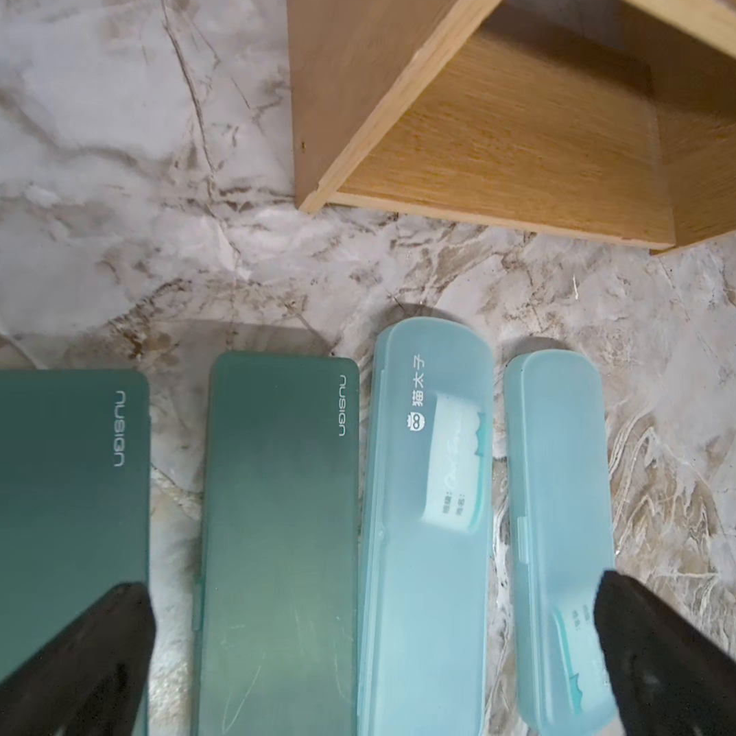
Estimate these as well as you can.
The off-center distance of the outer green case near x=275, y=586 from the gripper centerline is 4 cm left.
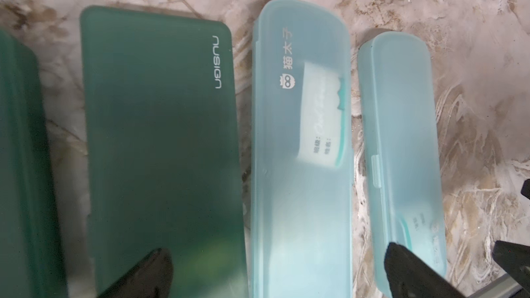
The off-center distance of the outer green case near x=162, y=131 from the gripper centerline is 6 cm left.
